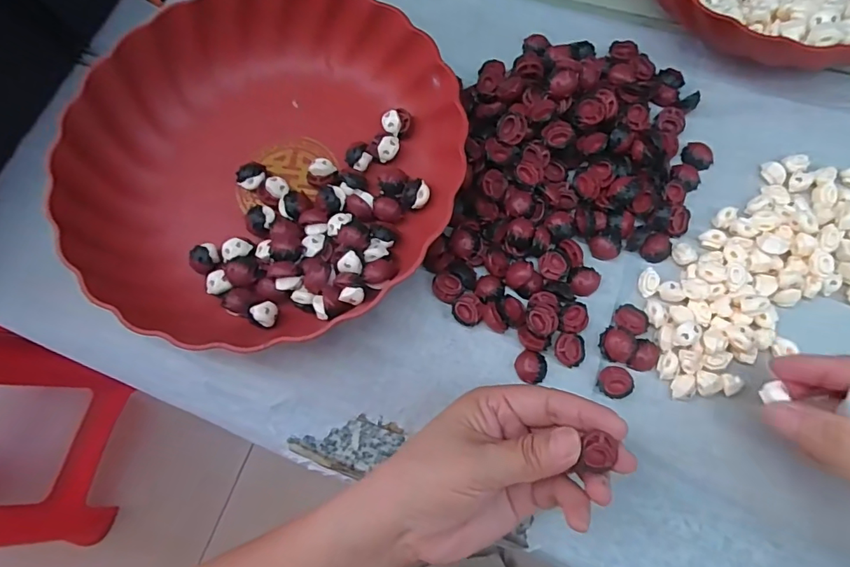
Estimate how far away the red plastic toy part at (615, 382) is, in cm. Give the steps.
Endpoints: (596, 382), (634, 382)
Actual size ≈ 2.2 cm
Apparent size = 634 - 596 = 38 px
Focal length ≈ 500 px
Depth = focal length × actual size / apparent size = 500 × 2.2 / 38 = 28.9 cm
